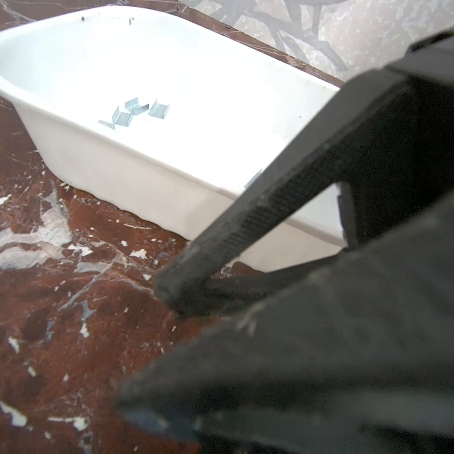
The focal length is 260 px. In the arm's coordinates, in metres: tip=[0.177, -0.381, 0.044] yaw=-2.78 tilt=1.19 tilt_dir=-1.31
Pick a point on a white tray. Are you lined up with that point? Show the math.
White tray: at (68, 65)
Going straight down, the gripper lands at: (224, 393)
Error right in the image ≈ -0.125 m
Error up in the image ≈ 0.169 m
Image right, in the arm's axes = (cos(yaw), sin(yaw)) = (cos(-2.78), sin(-2.78)) = (-0.935, -0.354)
Image up, in the arm's axes = (-sin(yaw), cos(yaw)) = (0.354, -0.935)
Move = error right * image right + error up * image up = -0.125 * (-0.935, -0.354) + 0.169 * (0.354, -0.935) = (0.177, -0.114) m
Target = tip + move = (0.177, -0.381) + (0.177, -0.114) = (0.354, -0.495) m
Length of the move = sqrt(0.177^2 + (-0.114)^2) = 0.211 m
Lined up (within 0.02 m)? 0.211 >= 0.02, so no
